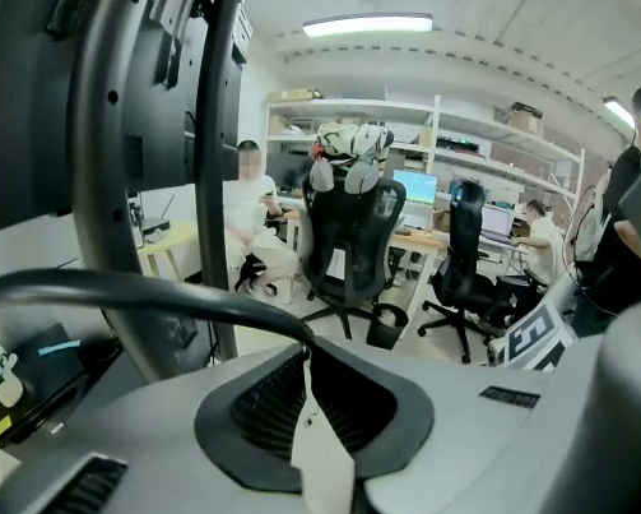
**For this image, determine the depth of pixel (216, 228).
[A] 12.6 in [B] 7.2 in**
[A]

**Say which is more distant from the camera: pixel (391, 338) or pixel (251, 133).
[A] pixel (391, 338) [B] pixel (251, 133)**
[B]

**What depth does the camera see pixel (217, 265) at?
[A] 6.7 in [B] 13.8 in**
[B]

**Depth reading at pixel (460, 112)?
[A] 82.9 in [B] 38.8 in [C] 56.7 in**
[C]

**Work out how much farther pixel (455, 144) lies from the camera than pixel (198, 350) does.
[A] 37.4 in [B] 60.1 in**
[B]

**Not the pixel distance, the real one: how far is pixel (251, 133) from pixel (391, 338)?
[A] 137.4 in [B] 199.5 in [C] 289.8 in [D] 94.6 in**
[D]

